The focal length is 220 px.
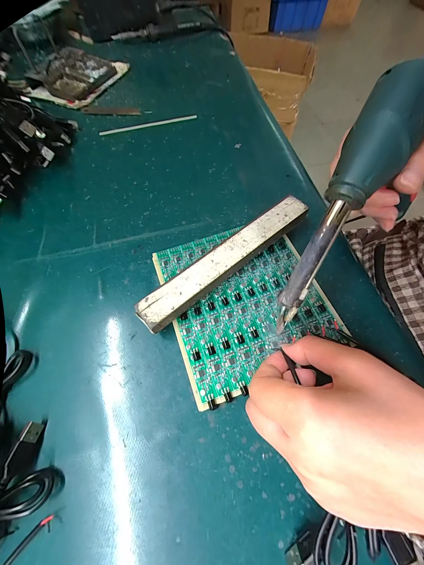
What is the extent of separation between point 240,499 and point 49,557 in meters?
0.13

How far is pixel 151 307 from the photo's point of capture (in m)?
0.19

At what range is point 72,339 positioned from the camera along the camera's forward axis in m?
0.20

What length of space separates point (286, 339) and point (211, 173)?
23.2cm

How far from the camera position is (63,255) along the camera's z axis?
244 millimetres

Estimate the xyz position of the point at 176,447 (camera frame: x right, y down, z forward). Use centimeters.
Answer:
(-2.7, 12.4, 16.8)

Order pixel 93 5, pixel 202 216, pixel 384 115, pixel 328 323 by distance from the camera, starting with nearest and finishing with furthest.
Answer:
pixel 384 115 → pixel 328 323 → pixel 202 216 → pixel 93 5

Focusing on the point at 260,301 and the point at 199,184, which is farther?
the point at 199,184

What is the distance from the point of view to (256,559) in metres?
0.14

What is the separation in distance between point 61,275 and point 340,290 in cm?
28.3

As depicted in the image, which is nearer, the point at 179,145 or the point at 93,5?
the point at 179,145

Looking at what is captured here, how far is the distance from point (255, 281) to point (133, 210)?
17.2cm

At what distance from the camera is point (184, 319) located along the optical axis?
20.4cm

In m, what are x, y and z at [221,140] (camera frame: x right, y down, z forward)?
(0.014, -0.210, 0.331)

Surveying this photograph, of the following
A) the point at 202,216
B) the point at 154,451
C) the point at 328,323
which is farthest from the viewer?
the point at 202,216

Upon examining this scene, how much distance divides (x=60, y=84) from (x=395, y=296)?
59.3 centimetres

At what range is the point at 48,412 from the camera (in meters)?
0.18

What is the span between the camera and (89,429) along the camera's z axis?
0.17 metres

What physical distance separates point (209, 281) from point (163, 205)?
0.14 meters

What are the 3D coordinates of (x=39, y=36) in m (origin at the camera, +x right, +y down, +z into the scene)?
(-0.342, -0.488, 0.445)

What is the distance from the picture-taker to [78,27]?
470 mm

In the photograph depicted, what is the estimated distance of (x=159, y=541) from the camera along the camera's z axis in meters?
0.15

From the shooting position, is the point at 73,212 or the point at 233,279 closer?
the point at 233,279
